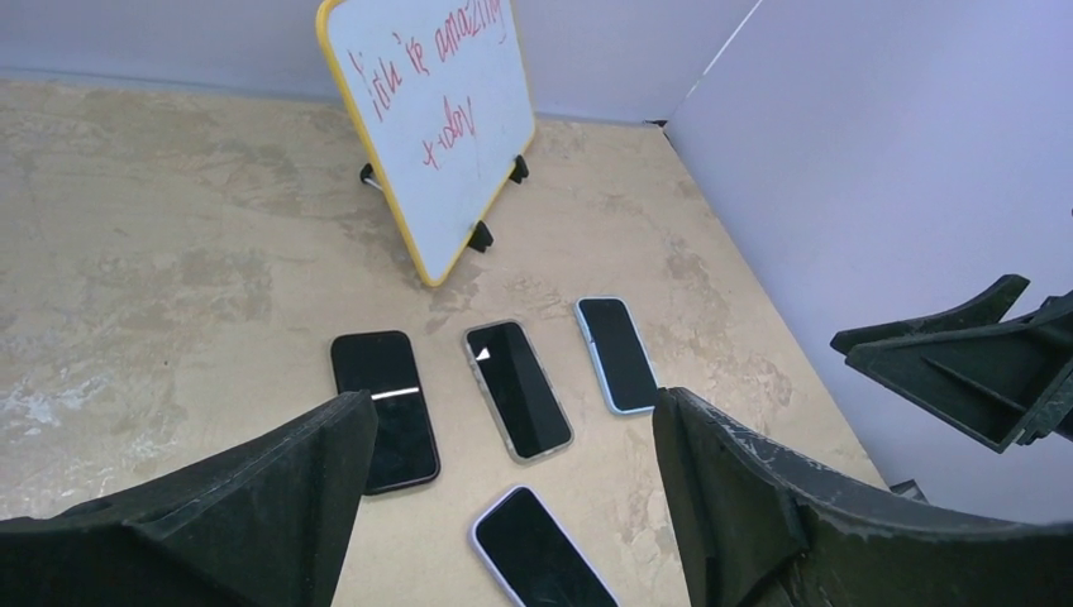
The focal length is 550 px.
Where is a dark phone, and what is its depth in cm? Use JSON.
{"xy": [628, 378], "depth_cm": 63.8}
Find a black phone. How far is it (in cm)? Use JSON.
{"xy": [534, 426], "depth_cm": 55.1}
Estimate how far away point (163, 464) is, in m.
0.405
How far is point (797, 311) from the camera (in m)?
0.874
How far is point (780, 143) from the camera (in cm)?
85.8
